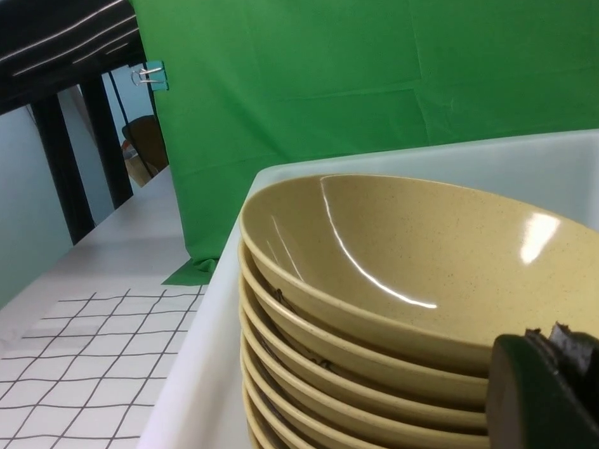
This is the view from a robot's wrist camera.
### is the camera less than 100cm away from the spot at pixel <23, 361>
yes

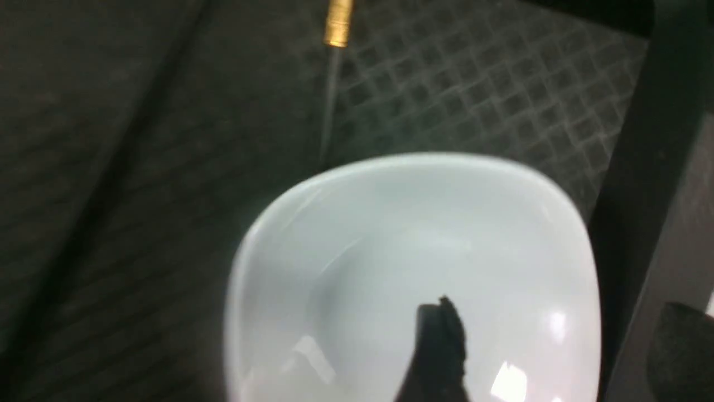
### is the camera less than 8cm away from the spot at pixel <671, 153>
no

